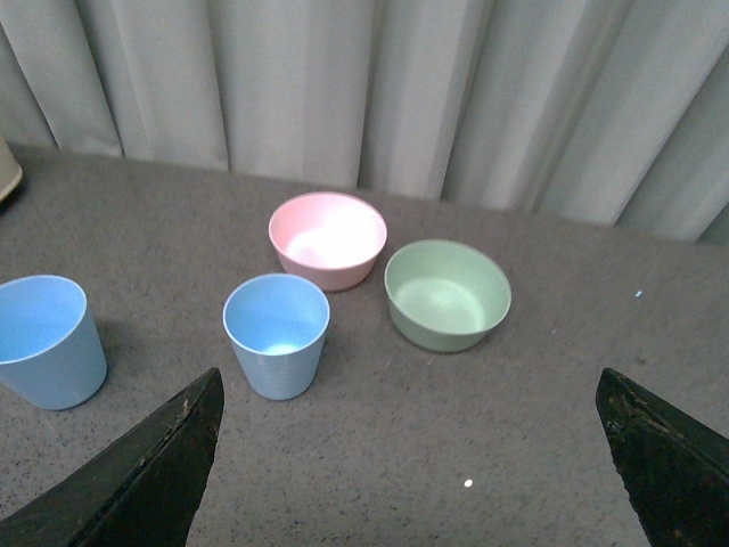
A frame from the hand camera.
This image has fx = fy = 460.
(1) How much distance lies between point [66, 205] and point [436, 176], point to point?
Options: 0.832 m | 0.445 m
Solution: 0.445 m
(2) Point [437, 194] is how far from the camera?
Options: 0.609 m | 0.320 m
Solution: 0.609 m
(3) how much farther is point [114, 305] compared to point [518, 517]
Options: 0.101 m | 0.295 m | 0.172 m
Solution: 0.101 m
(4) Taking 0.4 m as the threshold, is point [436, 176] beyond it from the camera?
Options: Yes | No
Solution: Yes
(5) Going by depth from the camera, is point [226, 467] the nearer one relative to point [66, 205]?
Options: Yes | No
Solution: Yes
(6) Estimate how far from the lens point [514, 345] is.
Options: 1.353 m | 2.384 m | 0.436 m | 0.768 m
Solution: 0.436 m
